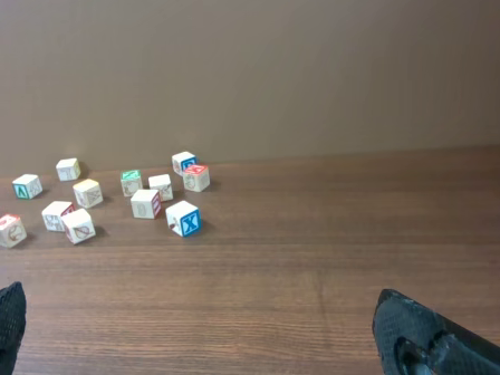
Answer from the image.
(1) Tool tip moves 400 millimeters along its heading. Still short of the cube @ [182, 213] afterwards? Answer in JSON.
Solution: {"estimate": false}
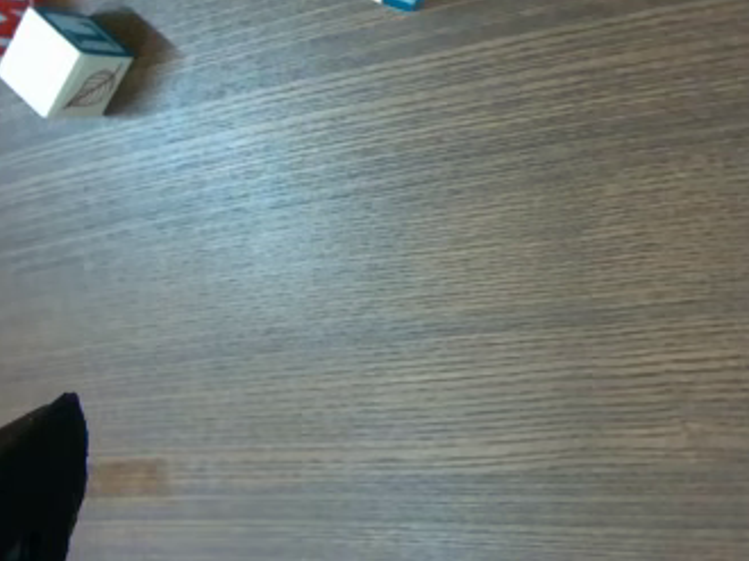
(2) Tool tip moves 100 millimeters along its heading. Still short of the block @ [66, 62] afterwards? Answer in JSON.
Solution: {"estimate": true}
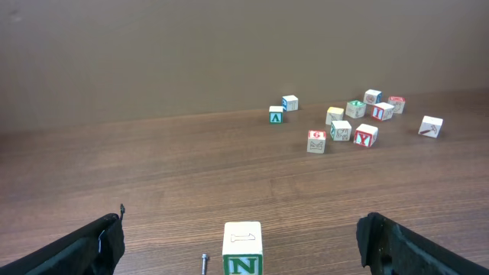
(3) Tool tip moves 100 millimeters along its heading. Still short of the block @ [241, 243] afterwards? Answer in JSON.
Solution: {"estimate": false}
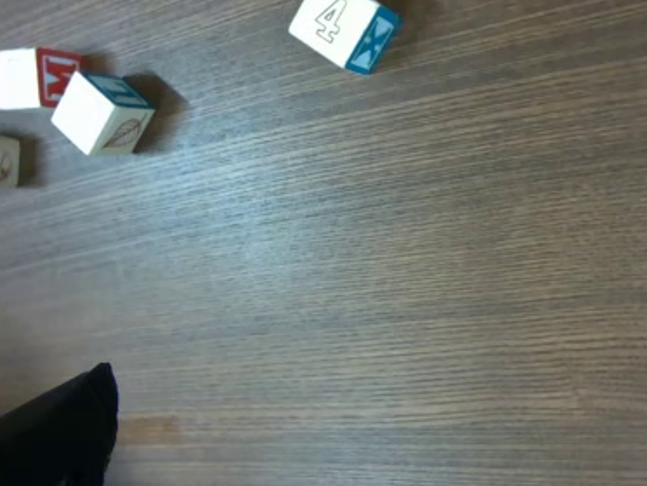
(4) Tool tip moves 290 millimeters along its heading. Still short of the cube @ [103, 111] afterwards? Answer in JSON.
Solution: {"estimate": false}
